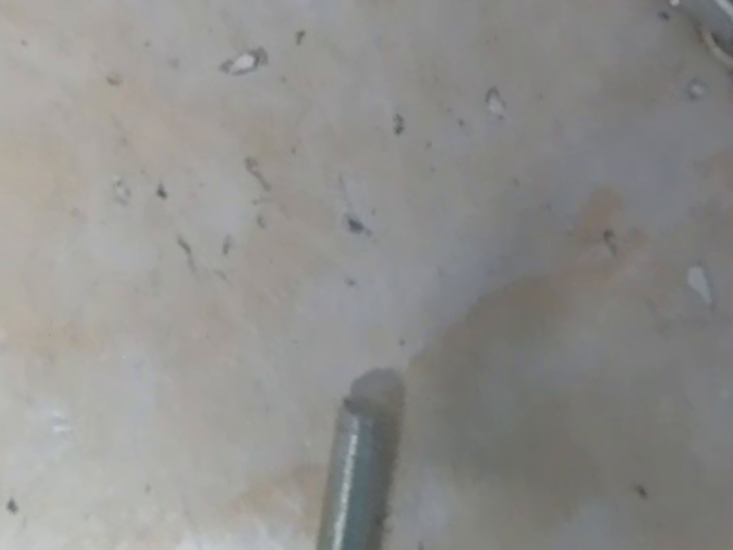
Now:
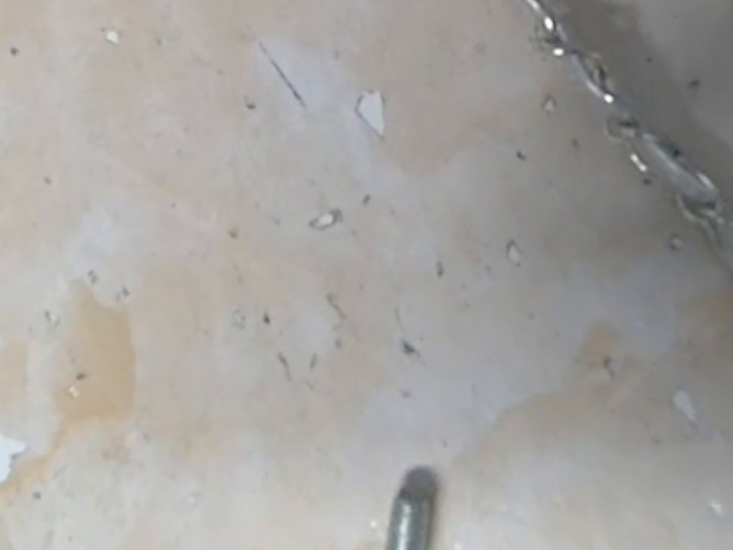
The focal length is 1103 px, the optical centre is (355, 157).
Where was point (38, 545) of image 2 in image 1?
out of view
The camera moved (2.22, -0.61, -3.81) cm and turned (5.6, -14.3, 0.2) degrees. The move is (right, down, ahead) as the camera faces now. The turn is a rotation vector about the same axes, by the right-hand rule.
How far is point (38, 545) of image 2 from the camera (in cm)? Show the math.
Match in image 1: out of view, so can't triangulate
Estimated depth ≈ 17.1 cm
